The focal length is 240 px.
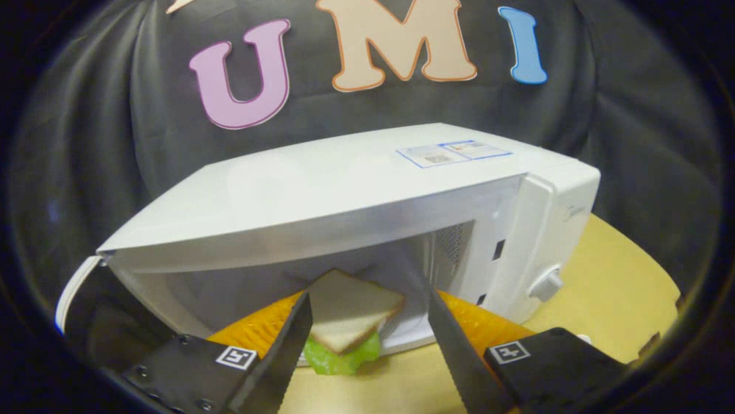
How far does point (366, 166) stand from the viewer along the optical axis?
192mm

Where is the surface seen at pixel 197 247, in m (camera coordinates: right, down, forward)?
(-0.104, 0.029, 0.113)

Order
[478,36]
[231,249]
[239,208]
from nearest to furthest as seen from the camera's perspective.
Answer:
[231,249], [239,208], [478,36]

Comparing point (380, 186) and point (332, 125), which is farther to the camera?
point (332, 125)

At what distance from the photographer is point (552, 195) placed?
0.13 m

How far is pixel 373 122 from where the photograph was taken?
1.670ft

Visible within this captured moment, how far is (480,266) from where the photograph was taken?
178 millimetres

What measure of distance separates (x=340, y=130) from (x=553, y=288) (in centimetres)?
51.7

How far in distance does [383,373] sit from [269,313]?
0.698 ft

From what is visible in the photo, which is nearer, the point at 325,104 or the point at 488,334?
the point at 488,334

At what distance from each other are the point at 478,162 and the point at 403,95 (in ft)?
1.28

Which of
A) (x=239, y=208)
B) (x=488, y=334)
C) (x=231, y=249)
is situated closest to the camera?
(x=488, y=334)

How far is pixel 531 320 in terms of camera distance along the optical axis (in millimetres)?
242

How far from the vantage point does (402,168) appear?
0.18m

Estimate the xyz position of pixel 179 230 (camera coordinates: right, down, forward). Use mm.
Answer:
(-128, 20, 121)

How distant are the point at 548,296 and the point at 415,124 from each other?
1.594 feet

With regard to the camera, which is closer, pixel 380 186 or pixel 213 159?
pixel 380 186

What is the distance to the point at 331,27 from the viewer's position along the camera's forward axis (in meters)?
0.37

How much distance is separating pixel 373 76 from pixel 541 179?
45.2cm

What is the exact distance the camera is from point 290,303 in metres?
0.12

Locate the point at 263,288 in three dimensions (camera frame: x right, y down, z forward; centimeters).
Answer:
(-15.1, 13.6, 30.0)

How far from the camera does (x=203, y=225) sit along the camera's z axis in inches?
4.89

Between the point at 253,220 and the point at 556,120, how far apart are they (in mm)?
834
